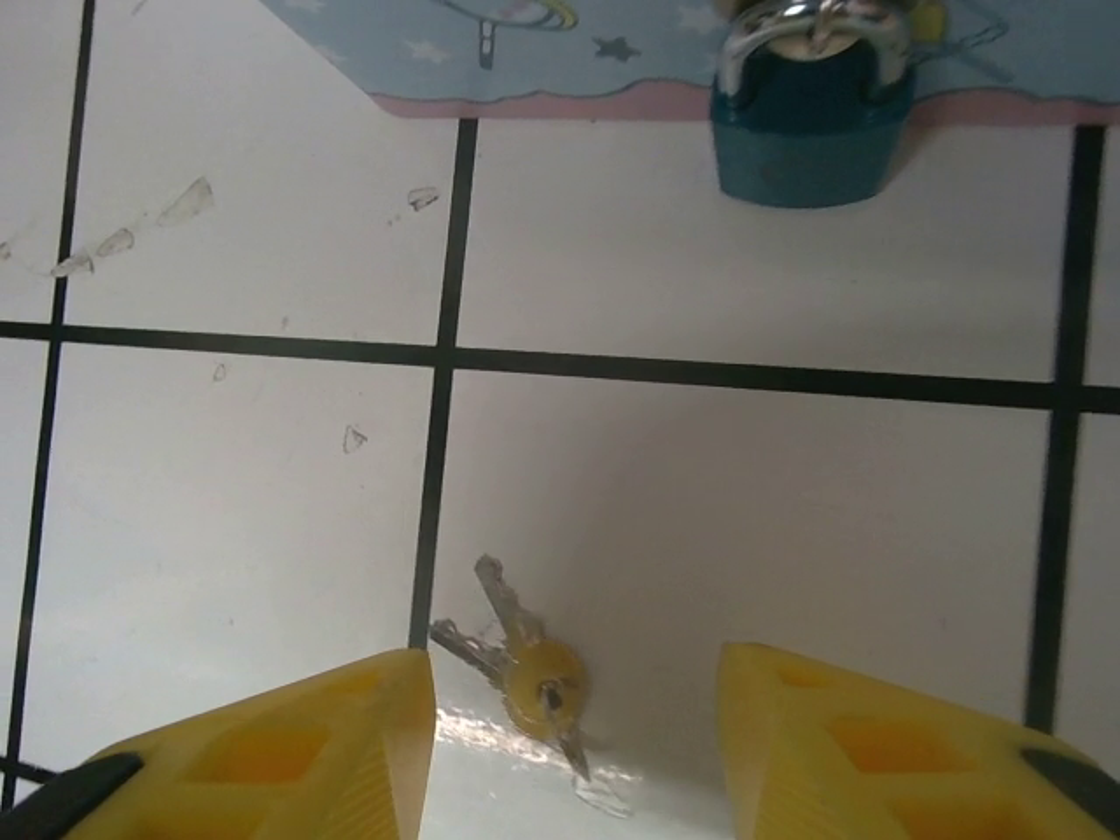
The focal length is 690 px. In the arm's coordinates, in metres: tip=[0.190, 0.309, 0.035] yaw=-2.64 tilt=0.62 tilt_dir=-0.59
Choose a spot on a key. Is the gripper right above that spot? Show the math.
Key: at (525, 662)
Spot straight below the gripper: (619, 640)
Error right in the picture: about -0.018 m
Error up in the picture: about -0.005 m
Picture right, in the arm's axes = (cos(yaw), sin(yaw)) = (cos(-2.64), sin(-2.64)) = (-0.877, -0.481)
Picture up, in the arm's axes = (-sin(yaw), cos(yaw)) = (0.481, -0.877)
Move = error right * picture right + error up * picture up = -0.018 * (-0.877, -0.481) + (-0.005) * (0.481, -0.877) = (0.013, 0.013) m
New position = tip + move = (0.190, 0.309) + (0.013, 0.013) = (0.203, 0.322) m
Length of the move = sqrt(0.013^2 + 0.013^2) = 0.018 m
Lined up (within 0.02 m)? 0.018 < 0.02, so yes
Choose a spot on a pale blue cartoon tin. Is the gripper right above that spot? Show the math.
Pale blue cartoon tin: at (613, 42)
Spot straight below the gripper: (619, 640)
Error right in the picture: about 0.008 m
Error up in the picture: about 0.087 m
Picture right, in the arm's axes = (cos(yaw), sin(yaw)) = (cos(-2.64), sin(-2.64)) = (-0.877, -0.481)
Picture up, in the arm's axes = (-sin(yaw), cos(yaw)) = (0.481, -0.877)
Move = error right * picture right + error up * picture up = 0.008 * (-0.877, -0.481) + 0.087 * (0.481, -0.877) = (0.035, -0.080) m
New position = tip + move = (0.190, 0.309) + (0.035, -0.080) = (0.225, 0.229) m
Length of the move = sqrt(0.035^2 + (-0.080)^2) = 0.087 m
Lined up (within 0.02 m)? 0.087 >= 0.02, so no
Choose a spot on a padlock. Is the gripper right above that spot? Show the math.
Padlock: at (809, 133)
Spot straight below the gripper: (619, 640)
Error right in the picture: about 0.033 m
Error up in the picture: about 0.071 m
Picture right, in the arm's axes = (cos(yaw), sin(yaw)) = (cos(-2.64), sin(-2.64)) = (-0.877, -0.481)
Picture up, in the arm's axes = (-sin(yaw), cos(yaw)) = (0.481, -0.877)
Move = error right * picture right + error up * picture up = 0.033 * (-0.877, -0.481) + 0.071 * (0.481, -0.877) = (0.005, -0.078) m
New position = tip + move = (0.190, 0.309) + (0.005, -0.078) = (0.195, 0.231) m
Length of the move = sqrt(0.005^2 + (-0.078)^2) = 0.078 m
Lined up (within 0.02 m)? 0.078 >= 0.02, so no
